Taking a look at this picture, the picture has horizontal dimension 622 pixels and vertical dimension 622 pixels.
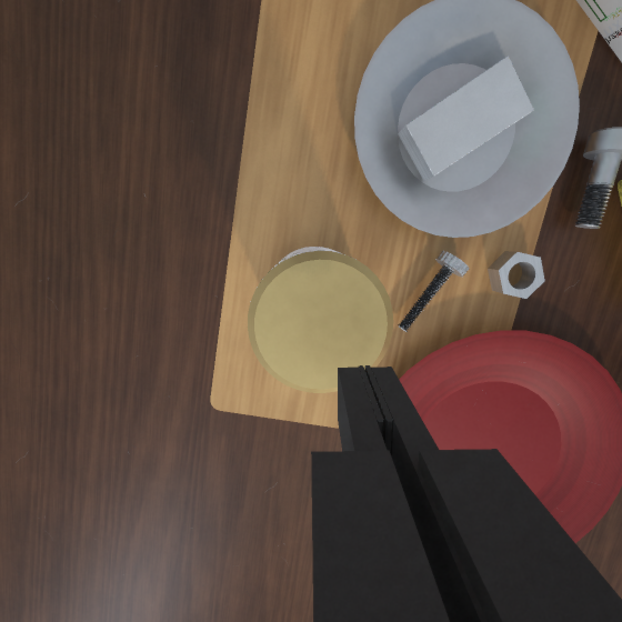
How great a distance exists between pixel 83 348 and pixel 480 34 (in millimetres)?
371

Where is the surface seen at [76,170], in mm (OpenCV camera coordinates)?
(-173, -104, 264)

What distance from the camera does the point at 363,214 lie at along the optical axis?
27.4cm

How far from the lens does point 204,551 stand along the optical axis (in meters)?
0.33

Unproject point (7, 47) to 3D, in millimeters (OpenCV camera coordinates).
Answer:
(-210, -182, 248)

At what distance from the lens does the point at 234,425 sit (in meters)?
0.31

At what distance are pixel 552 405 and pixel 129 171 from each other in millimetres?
387

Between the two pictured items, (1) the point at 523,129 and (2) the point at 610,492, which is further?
(2) the point at 610,492

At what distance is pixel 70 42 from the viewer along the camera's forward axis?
9.77 inches

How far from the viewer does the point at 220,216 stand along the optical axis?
0.27 meters

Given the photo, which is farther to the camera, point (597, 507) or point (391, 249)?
point (597, 507)

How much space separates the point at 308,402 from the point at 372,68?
0.25 meters

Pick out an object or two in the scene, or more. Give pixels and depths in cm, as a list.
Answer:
- nut (527,278): 27.8 cm
- block (465,119): 23.8 cm
- plate (435,71): 25.2 cm
- can (319,319): 17.7 cm
- bolt (442,276): 26.9 cm

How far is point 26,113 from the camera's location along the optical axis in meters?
0.26

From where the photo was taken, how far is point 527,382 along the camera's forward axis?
0.30 m

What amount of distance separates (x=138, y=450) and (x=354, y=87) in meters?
0.34

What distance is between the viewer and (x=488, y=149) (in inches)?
10.35
